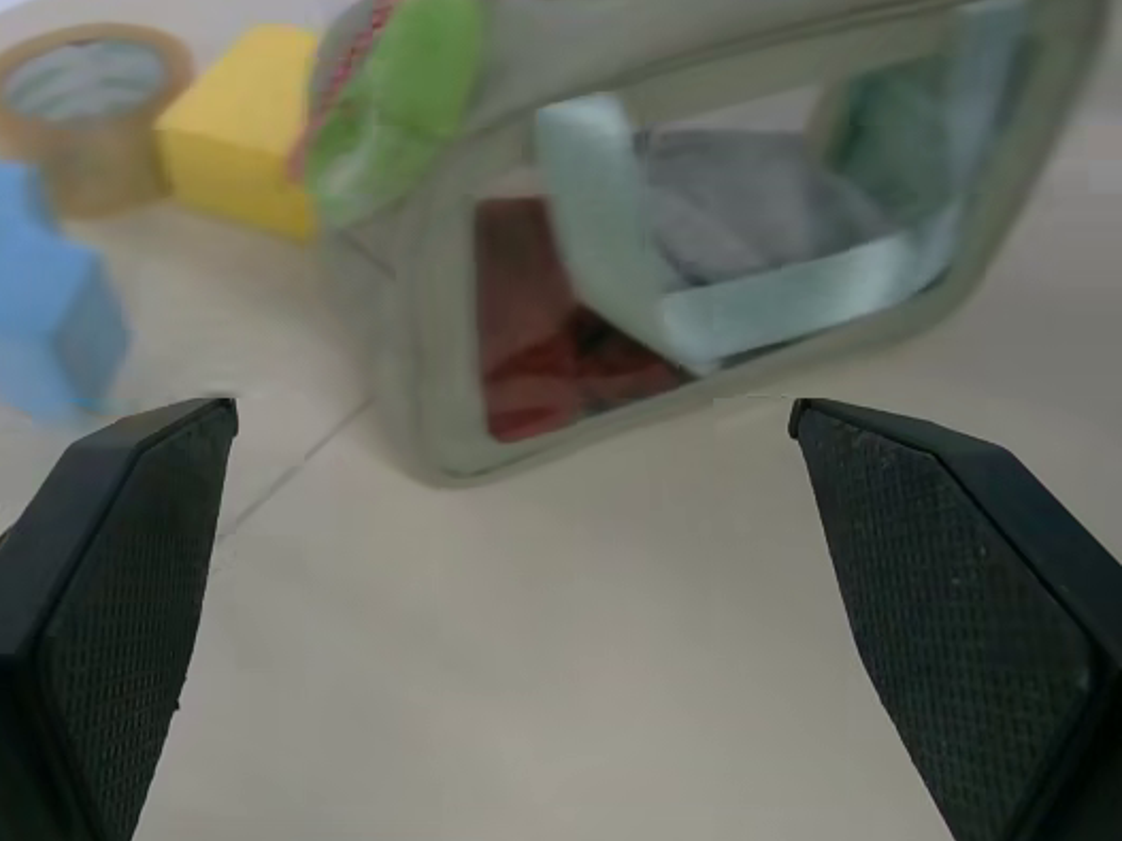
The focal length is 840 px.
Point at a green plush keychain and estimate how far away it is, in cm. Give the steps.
Location: (405, 103)
Endpoints: (358, 74), (453, 135)
Size in the image = sqrt((453 - 358)^2 + (135 - 74)^2) = 113 px
Actual size ≈ 2.9 cm
Depth = focal length * actual size / size in the image = 840 * 2.9 / 113 = 21.6 cm
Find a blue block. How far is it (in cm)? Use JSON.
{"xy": [22, 301], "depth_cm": 30.7}
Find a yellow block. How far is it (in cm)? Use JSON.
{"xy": [231, 130], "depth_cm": 37.9}
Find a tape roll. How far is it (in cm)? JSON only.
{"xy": [69, 99], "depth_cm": 42.4}
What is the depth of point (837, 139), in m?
0.33
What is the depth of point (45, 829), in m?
0.06
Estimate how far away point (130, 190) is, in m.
0.41
